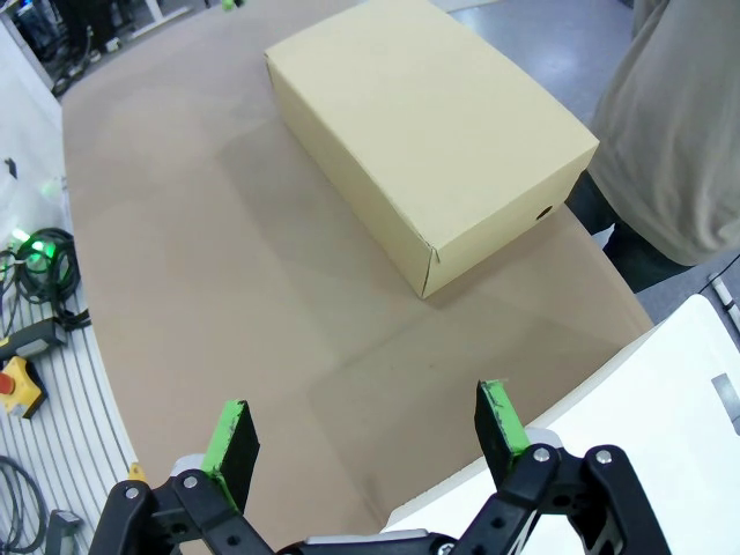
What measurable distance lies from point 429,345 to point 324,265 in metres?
0.146

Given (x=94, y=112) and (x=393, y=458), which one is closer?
(x=393, y=458)

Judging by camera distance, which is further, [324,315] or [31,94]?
[31,94]

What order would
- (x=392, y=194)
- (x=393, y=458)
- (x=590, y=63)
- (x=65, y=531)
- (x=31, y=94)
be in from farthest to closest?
(x=590, y=63)
(x=31, y=94)
(x=65, y=531)
(x=393, y=458)
(x=392, y=194)

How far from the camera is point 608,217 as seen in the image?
68.7 cm

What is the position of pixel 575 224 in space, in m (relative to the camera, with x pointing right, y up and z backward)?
(0.251, 0.075, -0.471)

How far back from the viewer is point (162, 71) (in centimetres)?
63.0

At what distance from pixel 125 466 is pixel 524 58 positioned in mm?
2351

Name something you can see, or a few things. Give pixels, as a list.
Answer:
- red button [5,384]

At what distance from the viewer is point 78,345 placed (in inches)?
23.23

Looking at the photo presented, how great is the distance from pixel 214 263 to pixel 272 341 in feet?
0.410

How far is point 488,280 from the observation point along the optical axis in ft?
1.483

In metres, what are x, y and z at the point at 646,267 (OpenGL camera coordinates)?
(0.514, 0.034, -0.664)

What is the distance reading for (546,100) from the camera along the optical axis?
0.381 meters

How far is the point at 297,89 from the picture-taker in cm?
41.3

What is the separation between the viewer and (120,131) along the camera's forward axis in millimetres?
581

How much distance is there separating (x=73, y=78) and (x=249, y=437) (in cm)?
309.4

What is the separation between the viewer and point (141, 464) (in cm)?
39.2
